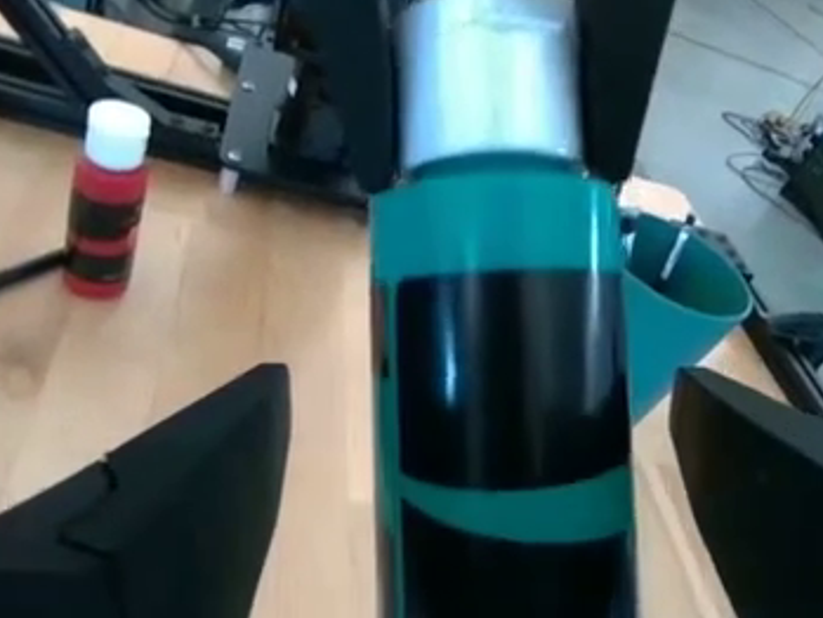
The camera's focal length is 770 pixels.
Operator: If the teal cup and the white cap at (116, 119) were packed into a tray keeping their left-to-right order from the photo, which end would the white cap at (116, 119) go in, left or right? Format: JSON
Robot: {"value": "left"}
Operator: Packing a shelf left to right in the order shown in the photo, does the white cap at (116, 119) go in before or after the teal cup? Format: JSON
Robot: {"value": "before"}
